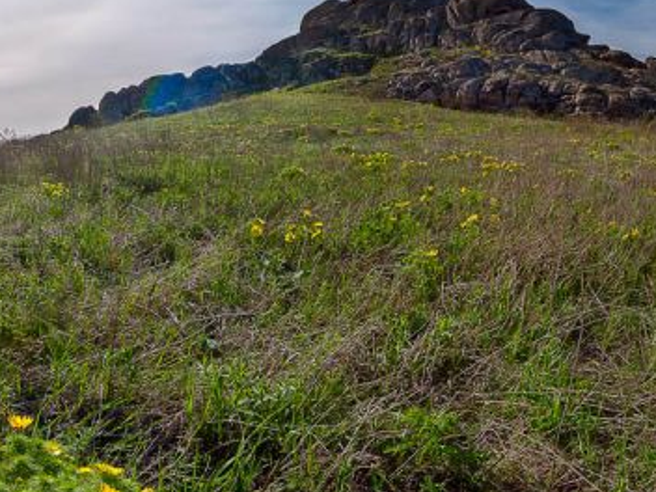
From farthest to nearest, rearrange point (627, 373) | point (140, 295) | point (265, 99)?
point (265, 99) → point (140, 295) → point (627, 373)

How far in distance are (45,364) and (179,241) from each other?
220 centimetres

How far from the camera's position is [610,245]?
18.7 feet

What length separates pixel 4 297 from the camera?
4434mm

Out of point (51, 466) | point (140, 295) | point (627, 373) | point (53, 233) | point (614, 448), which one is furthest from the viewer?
point (53, 233)

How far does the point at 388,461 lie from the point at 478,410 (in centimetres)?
59

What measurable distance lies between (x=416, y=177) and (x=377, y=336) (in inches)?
200

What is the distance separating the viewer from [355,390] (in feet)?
11.7

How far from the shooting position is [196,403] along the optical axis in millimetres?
3408

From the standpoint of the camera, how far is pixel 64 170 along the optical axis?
899 centimetres

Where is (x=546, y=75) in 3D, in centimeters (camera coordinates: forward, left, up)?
(5268, -1496, 1179)

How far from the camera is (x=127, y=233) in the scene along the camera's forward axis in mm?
5992

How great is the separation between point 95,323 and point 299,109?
27.1m

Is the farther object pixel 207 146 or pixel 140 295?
pixel 207 146

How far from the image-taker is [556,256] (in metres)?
5.25

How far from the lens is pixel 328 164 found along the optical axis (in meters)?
10.5

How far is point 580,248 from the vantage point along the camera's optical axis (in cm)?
544

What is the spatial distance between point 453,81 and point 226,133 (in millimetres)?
35089

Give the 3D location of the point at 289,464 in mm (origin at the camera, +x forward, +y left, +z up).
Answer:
(3026, 155, -854)

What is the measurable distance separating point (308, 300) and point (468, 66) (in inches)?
1995

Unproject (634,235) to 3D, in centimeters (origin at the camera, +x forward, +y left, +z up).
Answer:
(576, -225, 9)

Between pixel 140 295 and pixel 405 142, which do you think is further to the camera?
pixel 405 142

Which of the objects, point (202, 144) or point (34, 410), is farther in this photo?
point (202, 144)
